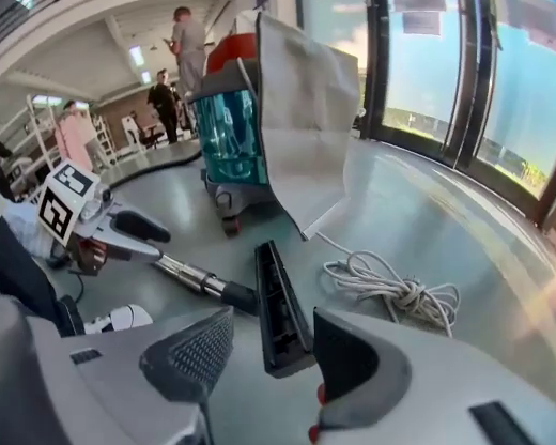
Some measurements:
Find the distance between the nozzle near <277, 307> and the camera. I need it in centimetres. Roughly is fine. Tell me briefly.
I'd say 15 cm.
How big is the depth gap between the point at <175, 97> and the wand near <195, 275> (centimetres)? Roughly is fine. Tell me briefly.
I'd say 193 cm.
depth of the point at <139, 260>
I need it in centimetres. Roughly is fine. Tell me briefly.
Approximately 18 cm.
Looking at this photo, would you say the point at <209, 239> is nearer to the camera than the point at <169, 141>?
yes
What's the distance from my viewpoint to the point at <283, 311> (centimetres)? Roughly is fine. Tell me briefly.
The camera is 14 cm from the point at <283, 311>.
Please tell me the depth of the point at <403, 171> as seen from the camera. I need it in centimetres. Roughly is fine. Tell me briefly.
Estimated at 71 cm.
